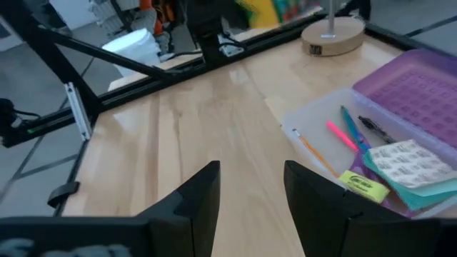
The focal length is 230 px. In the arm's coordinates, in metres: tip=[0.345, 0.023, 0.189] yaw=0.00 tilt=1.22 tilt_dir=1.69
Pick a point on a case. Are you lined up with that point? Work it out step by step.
Case: at (307, 135)
Where the gripper would land if lowered vertically: below the picture
Gap right in the picture ~ 0.058 m
Gap up in the picture ~ 0.205 m
Picture right, in the arm's axes = (cos(yaw), sin(yaw)) = (cos(0.00), sin(0.00)) = (1.000, 0.000)
Picture up, in the arm's axes = (-sin(yaw), cos(yaw)) = (0.000, 1.000)
Move = gap right * picture right + gap up * picture up = 0.058 * (1.000, 0.000) + 0.205 * (0.000, 1.000) = (0.058, 0.205) m
New position = tip + move = (0.345, 0.023) + (0.058, 0.205) = (0.403, 0.228) m
Length of the move = sqrt(0.058**2 + 0.205**2) = 0.213 m
Lined up (within 0.02 m)? 0.213 >= 0.02, so no
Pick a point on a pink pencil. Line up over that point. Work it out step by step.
Pink pencil: at (341, 134)
Where the gripper would land if lowered vertically: below the picture
Gap right in the picture ~ 0.106 m
Gap up in the picture ~ 0.188 m
Picture right, in the arm's axes = (cos(yaw), sin(yaw)) = (cos(0.00), sin(0.00)) = (1.000, 0.000)
Picture up, in the arm's axes = (-sin(yaw), cos(yaw)) = (0.000, 1.000)
Move = gap right * picture right + gap up * picture up = 0.106 * (1.000, 0.000) + 0.188 * (0.000, 1.000) = (0.106, 0.188) m
New position = tip + move = (0.345, 0.023) + (0.106, 0.188) = (0.451, 0.211) m
Length of the move = sqrt(0.106**2 + 0.188**2) = 0.216 m
Lined up already (within 0.02 m)? 0.216 >= 0.02, so no
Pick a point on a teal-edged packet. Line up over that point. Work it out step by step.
Teal-edged packet: at (409, 166)
Where the gripper would land if lowered vertically: below the picture
Gap right in the picture ~ 0.151 m
Gap up in the picture ~ 0.101 m
Picture right, in the arm's axes = (cos(yaw), sin(yaw)) = (cos(0.00), sin(0.00)) = (1.000, 0.000)
Picture up, in the arm's axes = (-sin(yaw), cos(yaw)) = (0.000, 1.000)
Move = gap right * picture right + gap up * picture up = 0.151 * (1.000, 0.000) + 0.101 * (0.000, 1.000) = (0.151, 0.101) m
New position = tip + move = (0.345, 0.023) + (0.151, 0.101) = (0.496, 0.124) m
Length of the move = sqrt(0.151**2 + 0.101**2) = 0.182 m
Lined up already (within 0.02 m)? 0.182 >= 0.02, so no
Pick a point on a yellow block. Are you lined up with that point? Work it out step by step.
Yellow block: at (364, 187)
Where the gripper would land if lowered vertically: below the picture
Gap right in the picture ~ 0.095 m
Gap up in the picture ~ 0.084 m
Picture right, in the arm's axes = (cos(yaw), sin(yaw)) = (cos(0.00), sin(0.00)) = (1.000, 0.000)
Picture up, in the arm's axes = (-sin(yaw), cos(yaw)) = (0.000, 1.000)
Move = gap right * picture right + gap up * picture up = 0.095 * (1.000, 0.000) + 0.084 * (0.000, 1.000) = (0.095, 0.084) m
New position = tip + move = (0.345, 0.023) + (0.095, 0.084) = (0.440, 0.107) m
Length of the move = sqrt(0.095**2 + 0.084**2) = 0.127 m
Lined up (within 0.02 m)? 0.127 >= 0.02, so no
